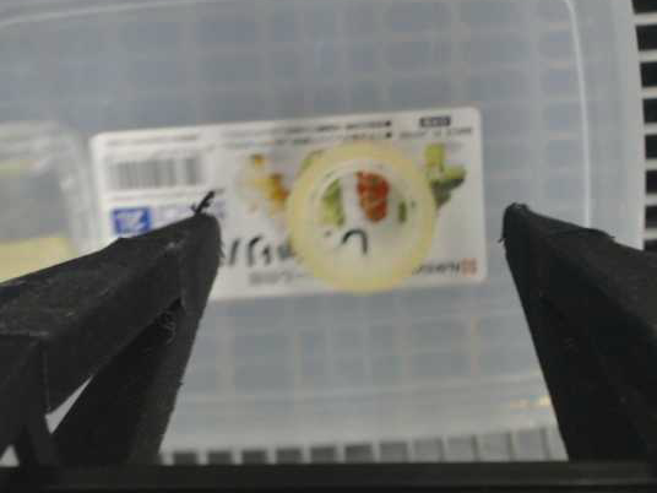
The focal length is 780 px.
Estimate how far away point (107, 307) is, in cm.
11.3
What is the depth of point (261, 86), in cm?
22.6
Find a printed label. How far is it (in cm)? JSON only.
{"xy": [153, 173], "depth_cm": 22.9}
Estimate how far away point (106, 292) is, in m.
0.114
